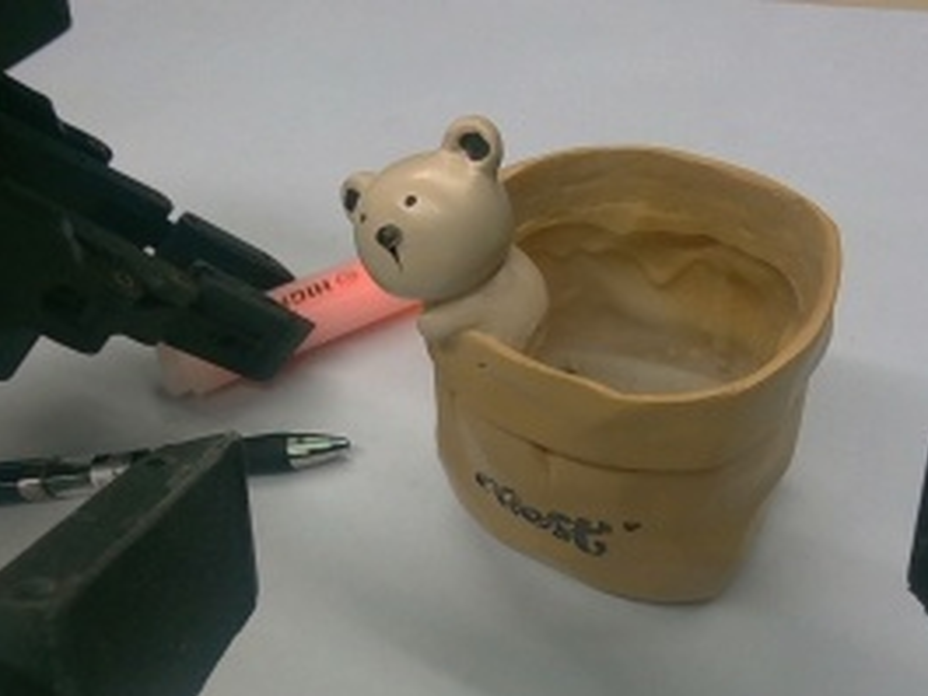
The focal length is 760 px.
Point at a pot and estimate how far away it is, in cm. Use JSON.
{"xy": [646, 435], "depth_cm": 12.5}
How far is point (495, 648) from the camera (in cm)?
17.5
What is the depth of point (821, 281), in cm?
13.0
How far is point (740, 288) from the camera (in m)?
0.167
